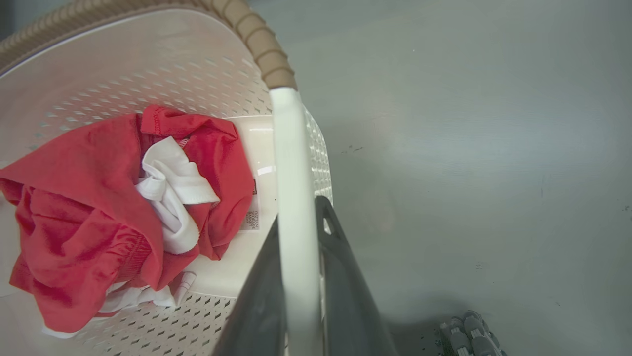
Q: Find a white cloth. Give the pixel, then the depth in centimeters.
A: (171, 193), 18.8 cm
Q: how far away is point (372, 241) from the camera in this shot
Report lengths in centimeters.
A: 38.1 cm.
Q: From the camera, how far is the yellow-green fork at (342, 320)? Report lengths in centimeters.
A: I can't find the yellow-green fork in this picture.
Q: Distance from point (84, 257) to point (423, 96)? Report lengths in centimeters.
A: 39.8 cm.
